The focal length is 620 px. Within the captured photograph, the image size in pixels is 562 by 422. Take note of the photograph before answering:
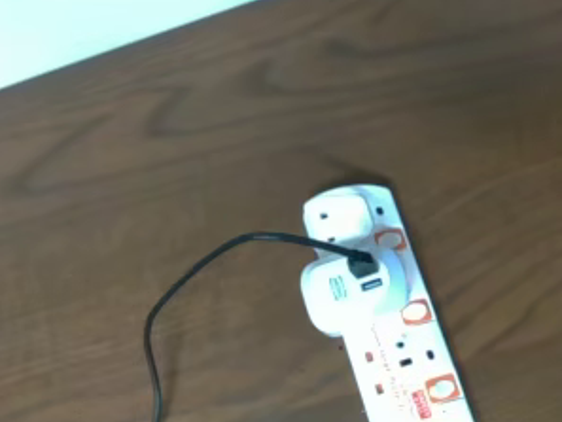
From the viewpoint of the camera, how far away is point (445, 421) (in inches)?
15.35

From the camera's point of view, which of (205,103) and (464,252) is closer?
(464,252)

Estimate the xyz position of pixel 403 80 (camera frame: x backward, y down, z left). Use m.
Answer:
(-0.510, -0.107, -0.102)

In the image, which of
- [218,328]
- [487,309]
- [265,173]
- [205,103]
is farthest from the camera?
[205,103]

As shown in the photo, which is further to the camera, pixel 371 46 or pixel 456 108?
pixel 371 46

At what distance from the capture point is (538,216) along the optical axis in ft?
1.48

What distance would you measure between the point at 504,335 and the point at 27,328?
37.3cm

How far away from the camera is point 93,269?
509 mm

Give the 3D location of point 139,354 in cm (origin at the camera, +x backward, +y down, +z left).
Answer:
(-47.6, 11.2, 10.9)

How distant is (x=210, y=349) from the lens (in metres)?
0.47

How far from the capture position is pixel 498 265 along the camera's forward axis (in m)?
0.44

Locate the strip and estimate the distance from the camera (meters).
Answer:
(413, 392), 0.399 meters

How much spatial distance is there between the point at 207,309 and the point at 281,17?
0.27m

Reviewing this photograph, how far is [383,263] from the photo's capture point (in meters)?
0.40

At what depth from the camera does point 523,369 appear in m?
0.41

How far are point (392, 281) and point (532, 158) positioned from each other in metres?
0.16

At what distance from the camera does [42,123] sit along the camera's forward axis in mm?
570

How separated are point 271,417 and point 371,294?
124 mm
